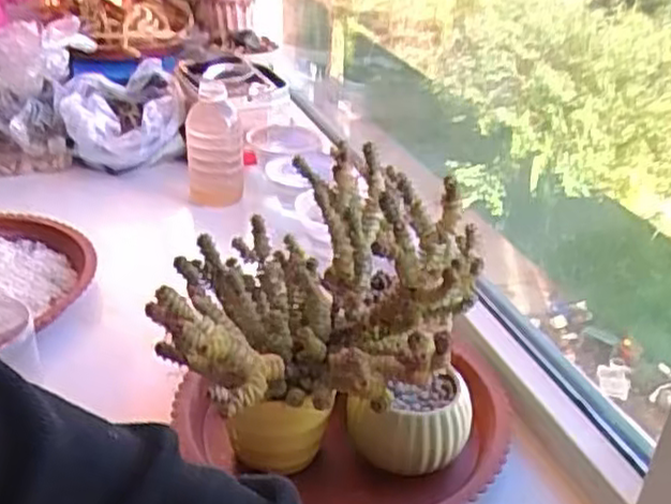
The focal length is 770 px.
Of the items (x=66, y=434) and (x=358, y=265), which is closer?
(x=66, y=434)

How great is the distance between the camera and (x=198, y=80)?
1012mm

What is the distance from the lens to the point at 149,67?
1071mm

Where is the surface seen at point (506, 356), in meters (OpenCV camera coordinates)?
(0.138, 0.085, 0.618)

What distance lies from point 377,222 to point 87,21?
2.626 feet

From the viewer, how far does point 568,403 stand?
575 millimetres

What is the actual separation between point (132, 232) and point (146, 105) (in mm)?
169

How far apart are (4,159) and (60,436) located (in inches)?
32.47

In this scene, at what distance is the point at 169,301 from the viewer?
1.311 feet

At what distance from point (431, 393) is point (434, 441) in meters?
0.03

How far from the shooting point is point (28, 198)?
989 mm

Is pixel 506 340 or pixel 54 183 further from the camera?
pixel 54 183

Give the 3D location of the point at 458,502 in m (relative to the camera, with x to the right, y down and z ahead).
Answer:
(0.082, 0.166, 0.507)

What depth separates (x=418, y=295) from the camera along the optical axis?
484 millimetres

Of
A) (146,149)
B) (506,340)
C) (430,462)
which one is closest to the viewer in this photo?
(430,462)

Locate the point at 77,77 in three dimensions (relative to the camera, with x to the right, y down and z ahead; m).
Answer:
(-0.347, -0.234, 1.042)

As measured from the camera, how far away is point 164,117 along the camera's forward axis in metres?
0.98

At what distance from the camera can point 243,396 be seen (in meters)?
0.42

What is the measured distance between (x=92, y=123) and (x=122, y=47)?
19.4cm

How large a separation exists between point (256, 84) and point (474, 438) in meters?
0.61

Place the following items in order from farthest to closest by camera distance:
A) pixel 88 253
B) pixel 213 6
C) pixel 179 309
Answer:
pixel 213 6
pixel 88 253
pixel 179 309

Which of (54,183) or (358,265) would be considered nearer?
(358,265)

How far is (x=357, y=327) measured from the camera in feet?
1.70
